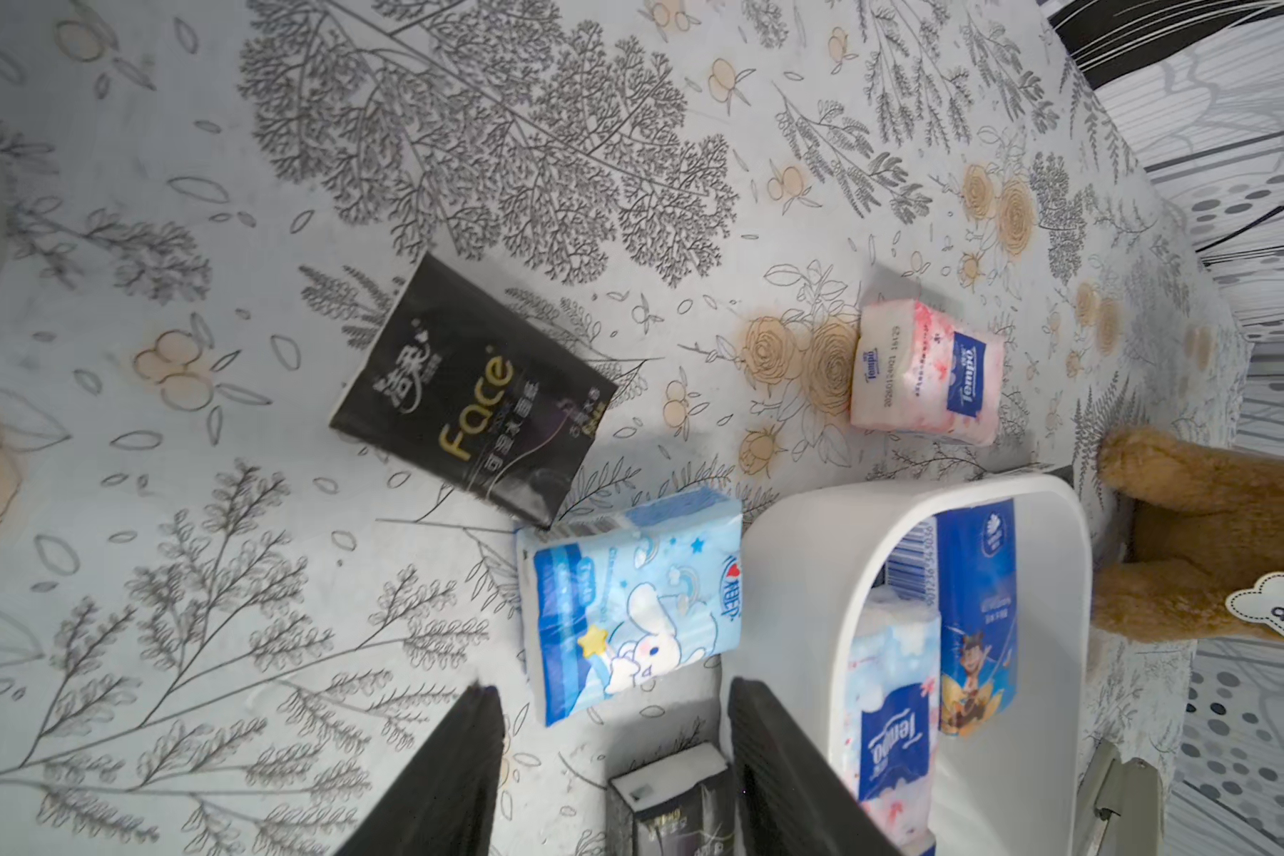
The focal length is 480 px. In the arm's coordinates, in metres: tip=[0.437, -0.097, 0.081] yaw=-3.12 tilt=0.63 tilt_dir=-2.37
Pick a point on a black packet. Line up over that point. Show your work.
Black packet: at (469, 393)
Where the gripper would land: (531, 615)
Gap right in the picture ≈ -0.016 m
Gap up in the picture ≈ 0.057 m
Picture right, in the arm's axes = (cos(yaw), sin(yaw)) = (cos(-3.12), sin(-3.12)) = (-1.000, -0.022)
Picture up, in the arm's axes = (-sin(yaw), cos(yaw)) = (0.022, -1.000)
Move = gap right × picture right + gap up × picture up = -0.016 × (-1.000, -0.022) + 0.057 × (0.022, -1.000) = (0.017, -0.057) m
New position = tip + move = (0.437, -0.097) + (0.017, -0.057) = (0.454, -0.154) m
Distance to move = √(0.017² + (-0.057)²) = 0.059 m
Lined up already (within 0.02 m)? 0.059 ≥ 0.02, so no
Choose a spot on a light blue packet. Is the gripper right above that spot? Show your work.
Light blue packet: at (625, 600)
Where the gripper would land: (531, 615)
Gap right in the picture ≈ 0.028 m
Gap up in the picture ≈ 0.000 m
Picture right, in the arm's axes = (cos(yaw), sin(yaw)) = (cos(-3.12), sin(-3.12)) = (-1.000, -0.022)
Picture up, in the arm's axes = (-sin(yaw), cos(yaw)) = (0.022, -1.000)
Move = gap right × picture right + gap up × picture up = 0.028 × (-1.000, -0.022) + 0.000 × (0.022, -1.000) = (-0.028, -0.001) m
New position = tip + move = (0.437, -0.097) + (-0.028, -0.001) = (0.409, -0.098) m
Distance to move = √((-0.028)² + (-0.001)²) = 0.028 m
Lined up (within 0.02 m)? 0.028 ≥ 0.02, so no
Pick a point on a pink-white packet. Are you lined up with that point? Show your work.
Pink-white packet: at (922, 377)
Where the gripper would land: (531, 615)
Gap right in the picture ≈ 0.168 m
Gap up in the picture ≈ 0.064 m
Picture right, in the arm's axes = (cos(yaw), sin(yaw)) = (cos(-3.12), sin(-3.12)) = (-1.000, -0.022)
Picture up, in the arm's axes = (-sin(yaw), cos(yaw)) = (0.022, -1.000)
Move = gap right × picture right + gap up × picture up = 0.168 × (-1.000, -0.022) + 0.064 × (0.022, -1.000) = (-0.167, -0.068) m
New position = tip + move = (0.437, -0.097) + (-0.167, -0.068) = (0.270, -0.165) m
Distance to move = √((-0.167)² + (-0.068)²) = 0.180 m
Lined up (within 0.02 m)? 0.180 ≥ 0.02, so no
